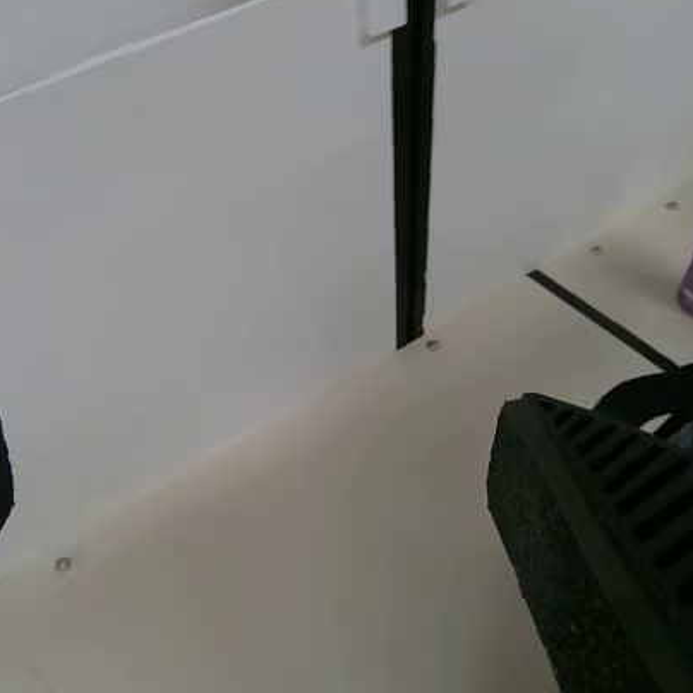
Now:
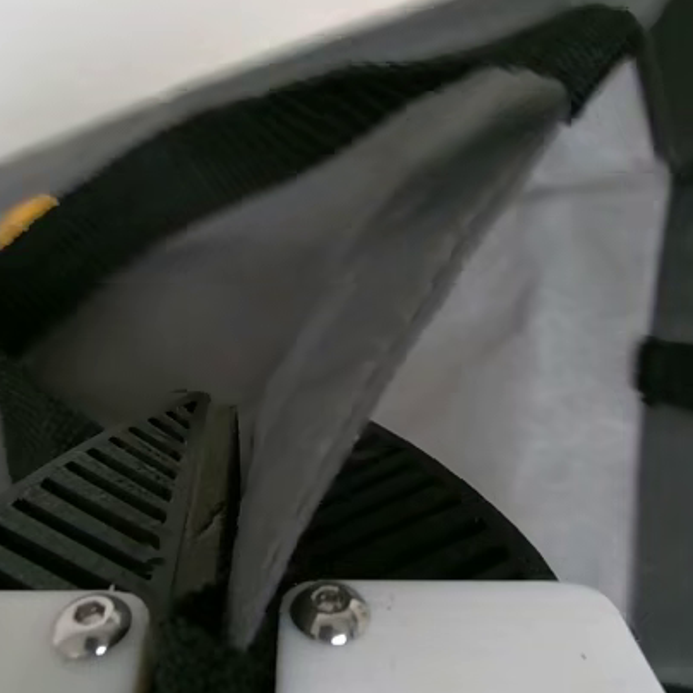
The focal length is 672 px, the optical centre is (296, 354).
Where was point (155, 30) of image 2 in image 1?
[183, 393]
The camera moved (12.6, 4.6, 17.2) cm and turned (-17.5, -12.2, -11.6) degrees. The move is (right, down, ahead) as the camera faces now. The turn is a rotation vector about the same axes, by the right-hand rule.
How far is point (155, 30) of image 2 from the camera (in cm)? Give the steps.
In image 1: (183, 393)
Lens distortion: small
Corrected for the turn = (183, 393) rotated by (17.5, 12.2, 11.6) degrees = (342, 176)
Parallax in x = 342 - 155 = 187 px
Pixels from centre = 342 - 296 = 46 px
Depth = (focal length * move right - pixels from centre * move ahead) / parallax = (672 * 12.6 - 46 * 17.2) / 187 = (8467.2 - 791.2) / 187 = 7676 / 187 = 41.0 cm
